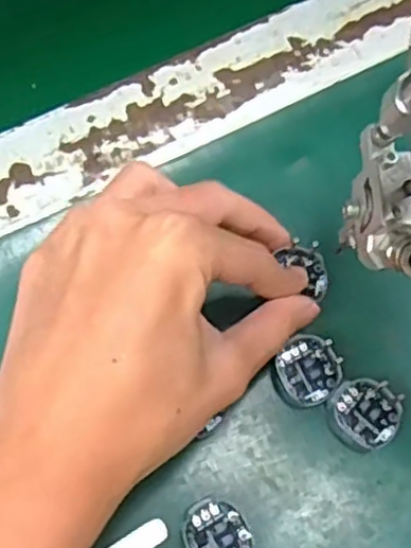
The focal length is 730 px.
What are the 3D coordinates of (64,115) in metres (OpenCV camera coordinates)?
(-0.066, -0.074, 0.344)

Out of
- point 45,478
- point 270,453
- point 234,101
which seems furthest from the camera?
point 234,101

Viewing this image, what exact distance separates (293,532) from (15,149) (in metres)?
0.207

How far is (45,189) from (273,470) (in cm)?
15.9

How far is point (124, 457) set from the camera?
22.5 cm

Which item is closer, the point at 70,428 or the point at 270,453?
the point at 70,428

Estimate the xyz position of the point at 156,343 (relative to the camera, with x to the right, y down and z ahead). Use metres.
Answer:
(-0.015, 0.022, 0.228)

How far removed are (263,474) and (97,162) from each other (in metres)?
0.157

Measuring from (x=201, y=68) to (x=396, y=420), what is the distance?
18.8 cm

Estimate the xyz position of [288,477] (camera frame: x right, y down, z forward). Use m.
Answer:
(0.034, 0.082, 0.290)

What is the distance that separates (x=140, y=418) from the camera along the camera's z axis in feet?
0.742

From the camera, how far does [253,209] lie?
11.70 inches

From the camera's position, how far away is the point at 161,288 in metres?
0.229

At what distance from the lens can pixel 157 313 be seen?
8.97 inches

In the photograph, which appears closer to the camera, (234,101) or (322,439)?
(322,439)

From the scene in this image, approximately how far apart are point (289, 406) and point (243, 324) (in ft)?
0.168

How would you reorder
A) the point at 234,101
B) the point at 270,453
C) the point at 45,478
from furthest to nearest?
the point at 234,101
the point at 270,453
the point at 45,478

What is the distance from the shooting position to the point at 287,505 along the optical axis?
287mm

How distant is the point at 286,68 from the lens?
1.173 feet

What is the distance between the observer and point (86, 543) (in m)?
0.218

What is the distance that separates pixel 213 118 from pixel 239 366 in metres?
0.139

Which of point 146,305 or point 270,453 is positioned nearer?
point 146,305

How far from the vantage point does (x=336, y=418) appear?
0.293 m
